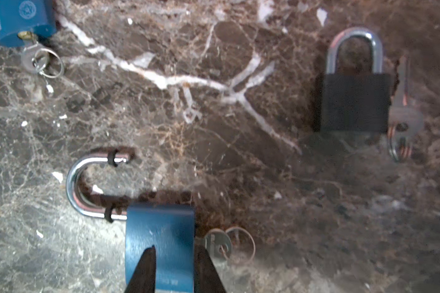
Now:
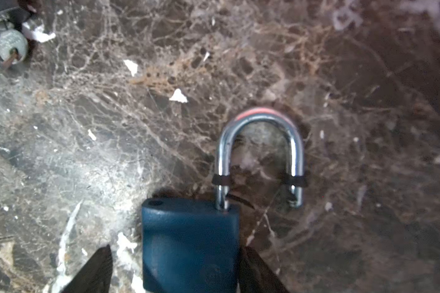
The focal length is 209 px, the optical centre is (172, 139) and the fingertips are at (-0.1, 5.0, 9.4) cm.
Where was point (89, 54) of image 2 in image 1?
[26, 173]
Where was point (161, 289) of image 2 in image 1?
out of view
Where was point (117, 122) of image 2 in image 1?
[56, 219]
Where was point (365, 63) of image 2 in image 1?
[212, 141]
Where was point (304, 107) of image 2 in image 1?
[182, 179]
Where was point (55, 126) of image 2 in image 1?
[10, 233]
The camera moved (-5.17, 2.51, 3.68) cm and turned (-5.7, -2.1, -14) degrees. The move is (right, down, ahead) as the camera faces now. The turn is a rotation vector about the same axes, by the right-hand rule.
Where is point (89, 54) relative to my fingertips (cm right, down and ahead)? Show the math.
Match in image 1: (26, 173)
Lens distortion: small, but non-square pixels can throw off triangulation
Depth by eye ≈ 10.9 cm
Right of the camera ≈ -4.3 cm
Down from the camera ≈ -4.1 cm
From the fingertips = (right, down, depth) − fingertips = (-4.3, -4.1, 10.9) − (-0.1, 5.0, 9.4) = (-4.2, -9.1, 1.5) cm
Between the fingers? no
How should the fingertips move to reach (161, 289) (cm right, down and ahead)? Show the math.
Match in image 1: out of view, so can't triangulate
Depth by eye ≈ 9.4 cm
Right of the camera ≈ -0.5 cm
Down from the camera ≈ 6.3 cm
From the fingertips = (right, down, depth) − fingertips = (-0.5, 6.3, 9.4) − (-0.1, 5.0, 9.4) = (-0.4, 1.3, 0.0) cm
Between the fingers? maybe
